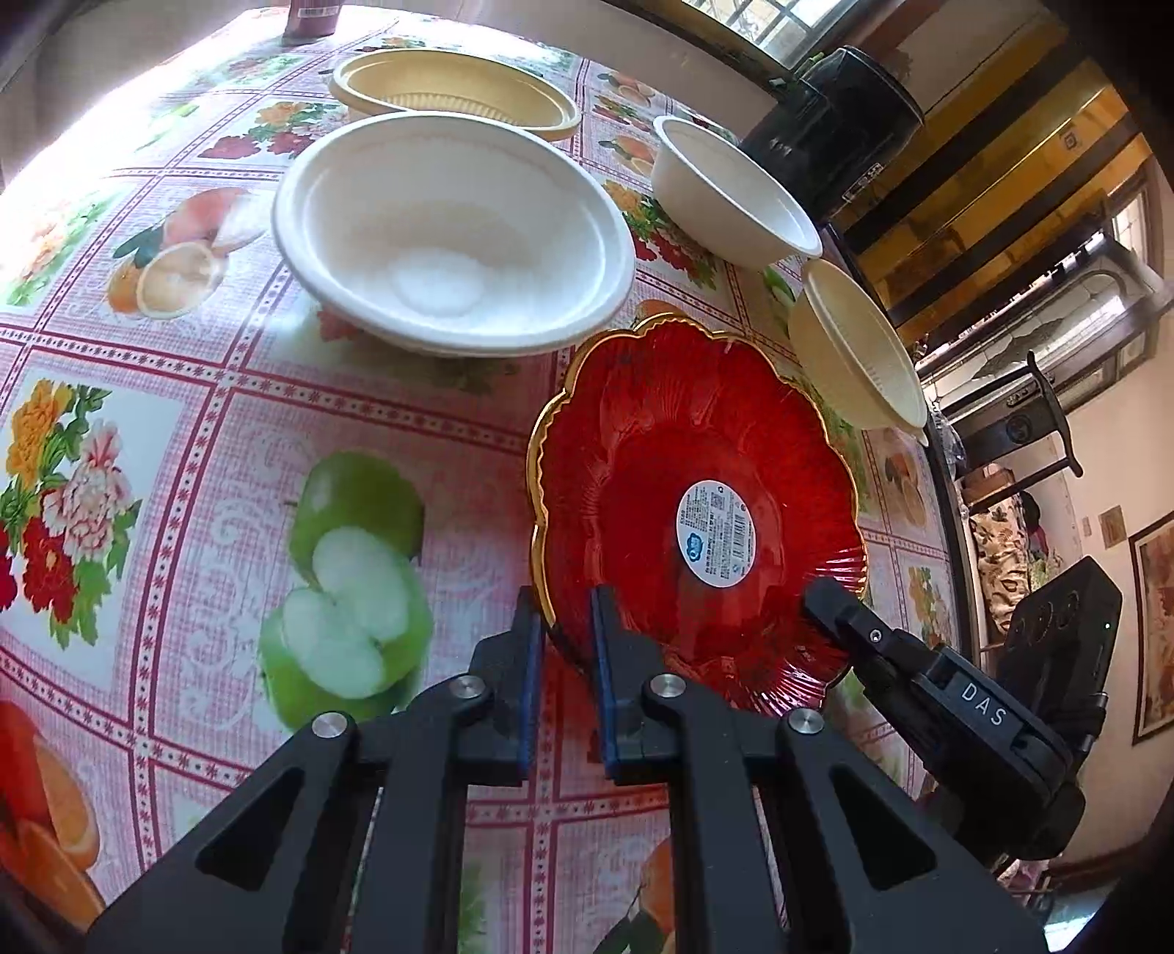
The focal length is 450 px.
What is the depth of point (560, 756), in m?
0.119
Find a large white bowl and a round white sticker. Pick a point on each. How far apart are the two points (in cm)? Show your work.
Large white bowl: at (450, 233), depth: about 17.4 cm
Round white sticker: at (714, 532), depth: about 17.3 cm
Offset across the image: about 17.0 cm
Depth offset = 17.4 - 17.3 = 0.1 cm
Distance = sqrt(offset across the image^2 + depth offset^2) = sqrt(17.0^2 + 0.1^2) = 17.0 cm
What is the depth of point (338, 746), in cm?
5.9
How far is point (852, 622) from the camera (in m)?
0.141
